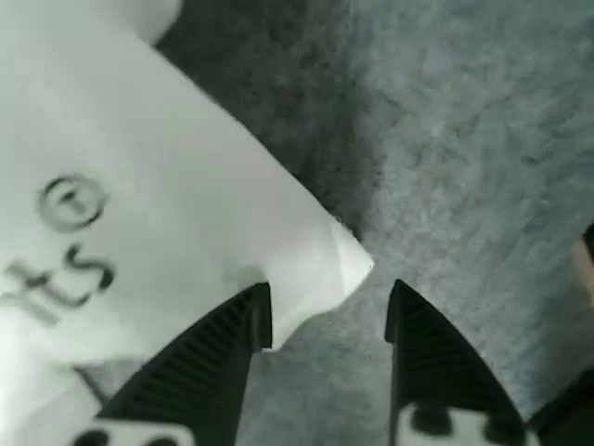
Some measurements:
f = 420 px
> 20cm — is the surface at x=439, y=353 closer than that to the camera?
Yes
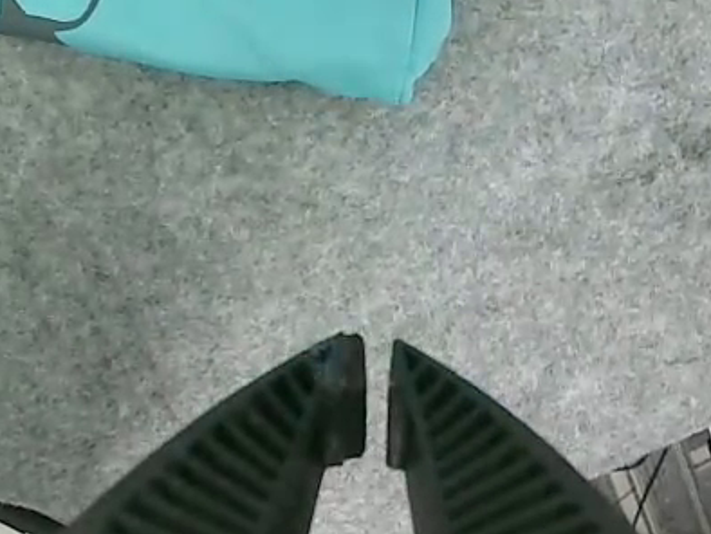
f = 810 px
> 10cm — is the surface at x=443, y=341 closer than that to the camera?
No
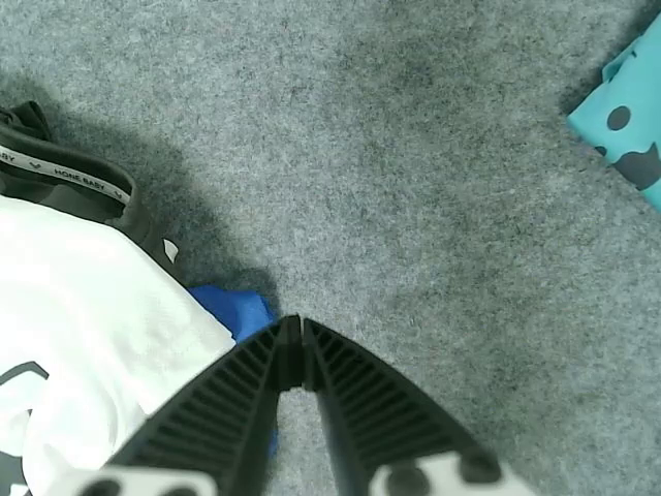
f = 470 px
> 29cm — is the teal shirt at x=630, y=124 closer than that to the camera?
Yes
